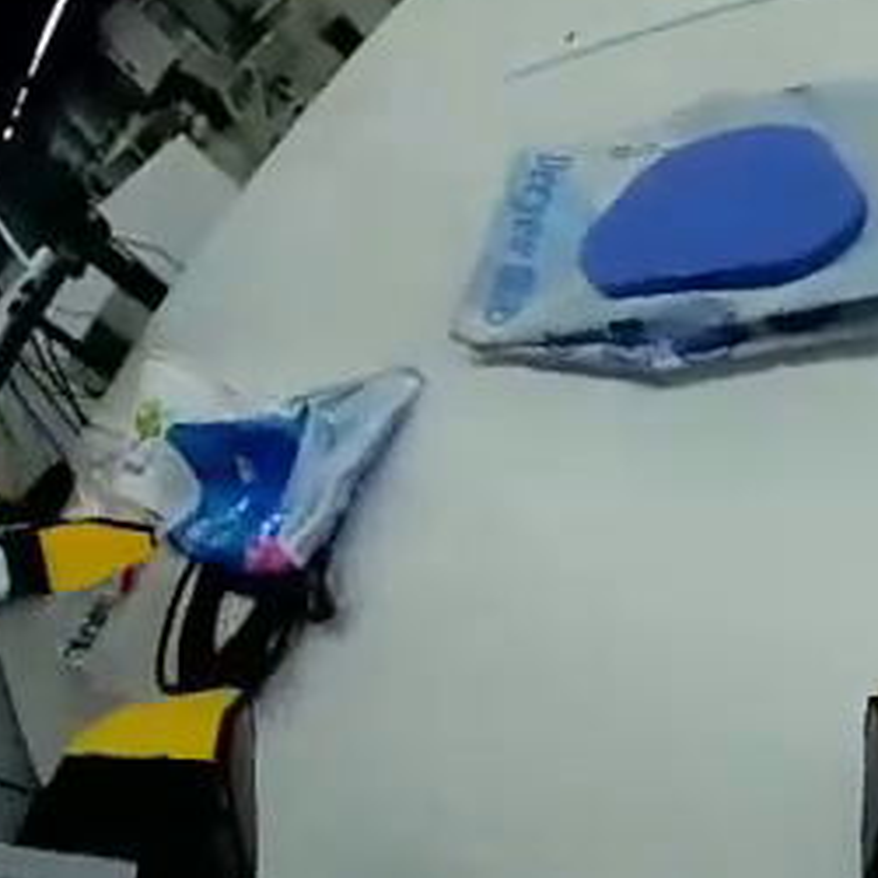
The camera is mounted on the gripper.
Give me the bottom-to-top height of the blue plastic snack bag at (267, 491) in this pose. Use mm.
~43 mm.

